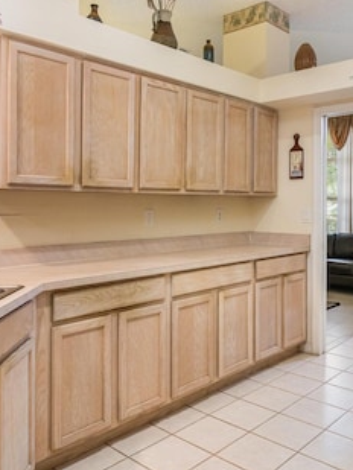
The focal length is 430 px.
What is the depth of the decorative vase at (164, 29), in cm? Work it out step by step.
Opposite edges: (164, 10), (164, 45)
Real size: about 25.9 cm
Size in the image = 45 - 10 = 35 px
Distance = focal length * real size / size in the image = 430 * 25.9 / 35 = 318.2 cm
